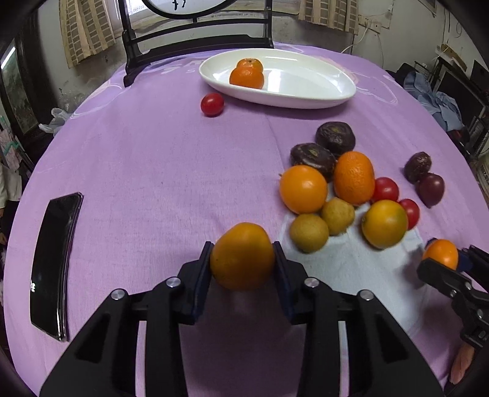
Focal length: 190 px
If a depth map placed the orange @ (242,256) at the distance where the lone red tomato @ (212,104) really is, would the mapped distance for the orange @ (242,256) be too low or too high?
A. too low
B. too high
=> B.
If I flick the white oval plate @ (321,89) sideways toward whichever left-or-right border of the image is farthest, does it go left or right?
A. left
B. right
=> A.
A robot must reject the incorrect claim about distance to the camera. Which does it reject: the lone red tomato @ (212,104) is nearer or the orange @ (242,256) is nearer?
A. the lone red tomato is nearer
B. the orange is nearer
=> A.
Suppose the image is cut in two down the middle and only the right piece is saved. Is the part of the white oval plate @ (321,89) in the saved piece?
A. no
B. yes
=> B.
